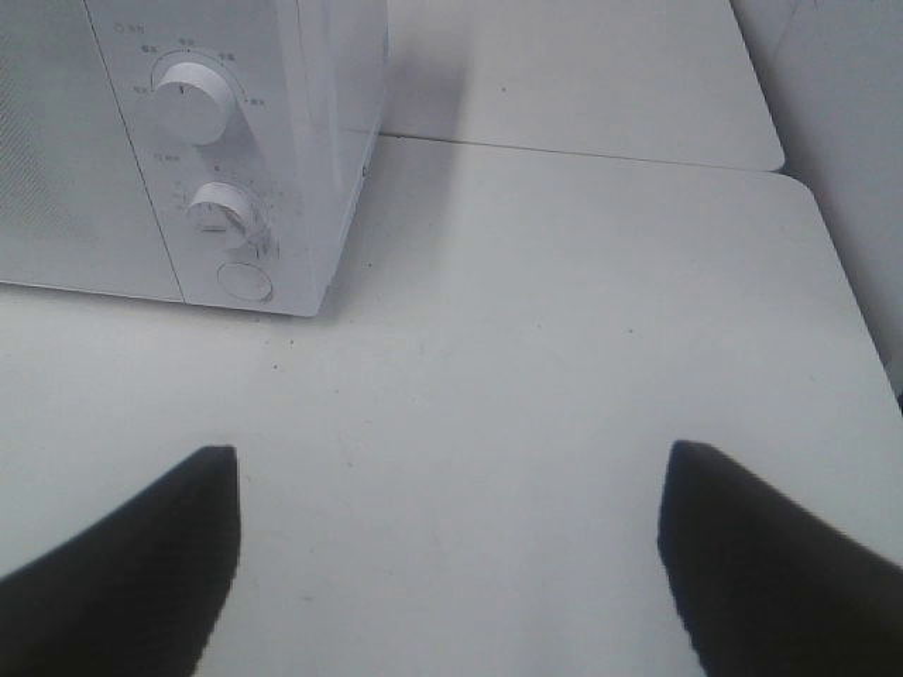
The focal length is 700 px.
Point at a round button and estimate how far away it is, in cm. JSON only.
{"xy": [243, 281], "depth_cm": 46.1}
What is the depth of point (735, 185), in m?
0.63
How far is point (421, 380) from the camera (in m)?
0.47
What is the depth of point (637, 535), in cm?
40.2
